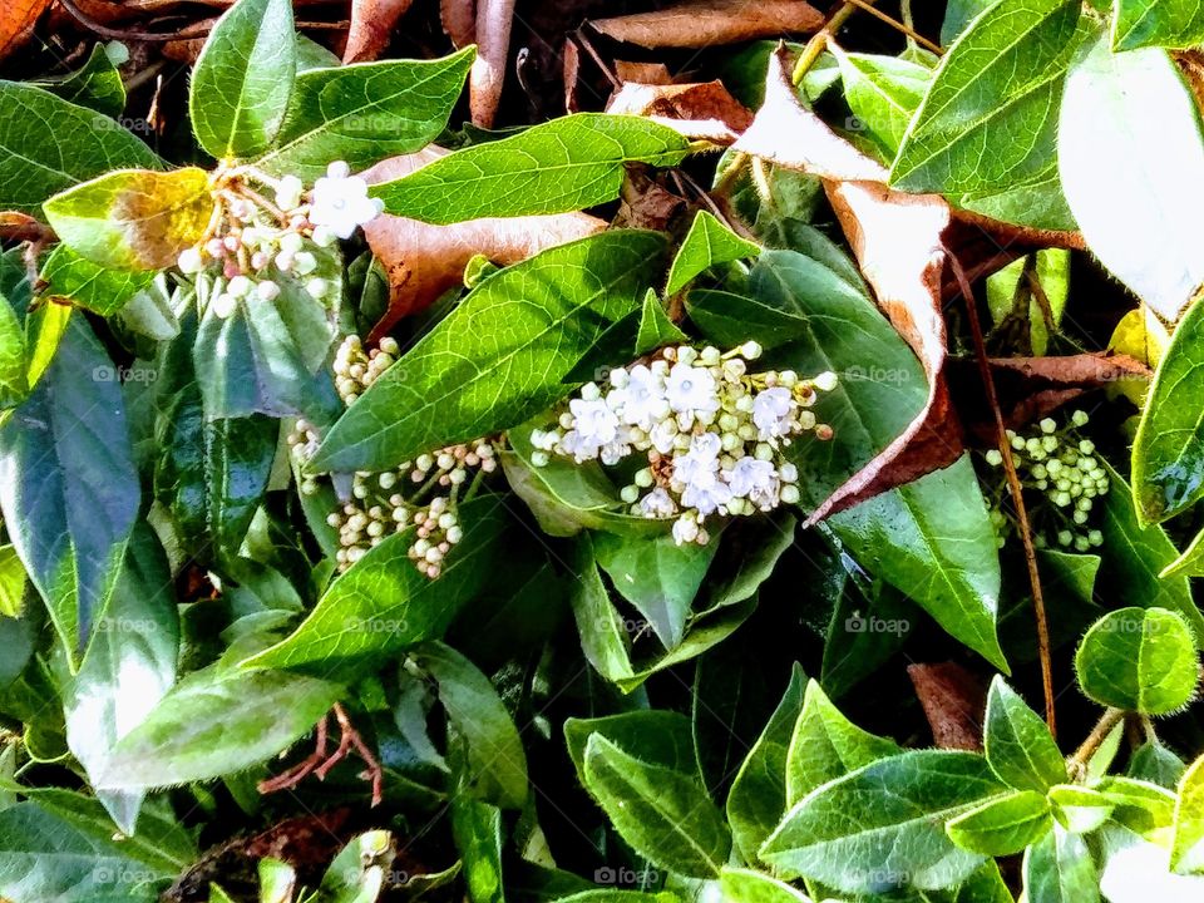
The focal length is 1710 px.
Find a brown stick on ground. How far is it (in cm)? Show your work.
Position in the image: (1015, 496)
Edges: (951, 251), (1056, 736)
Apparent size = √((1056 - 951)² + (736 - 251)²) = 496 px
Actual size ≈ 10.8 cm
Distance from the camera = focal length × actual size / apparent size = 1710 × 10.8 / 496 = 37.2 cm
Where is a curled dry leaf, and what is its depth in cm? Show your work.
Position in the image: (452, 245)
Edges: (374, 252), (605, 225)
Apparent size = √((605 - 374)² + (252 - 225)²) = 233 px
Actual size ≈ 5.4 cm
Distance from the camera = focal length × actual size / apparent size = 1710 × 5.4 / 233 = 39.6 cm
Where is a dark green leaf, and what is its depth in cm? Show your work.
Position in the image: (497, 353)
Edges: (314, 468), (662, 237)
Apparent size = √((662 - 314)² + (468 - 237)²) = 418 px
Actual size ≈ 9.0 cm
Distance from the camera = focal length × actual size / apparent size = 1710 × 9.0 / 418 = 36.8 cm
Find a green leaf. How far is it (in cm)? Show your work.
Position in the image: (867, 420)
Edges: (788, 251), (998, 665)
Apparent size = √((998 - 788)² + (665 - 251)²) = 464 px
Actual size ≈ 10.0 cm
Distance from the camera = focal length × actual size / apparent size = 1710 × 10.0 / 464 = 36.9 cm
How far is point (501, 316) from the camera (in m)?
0.366
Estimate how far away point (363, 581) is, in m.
0.386
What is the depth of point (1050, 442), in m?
0.383
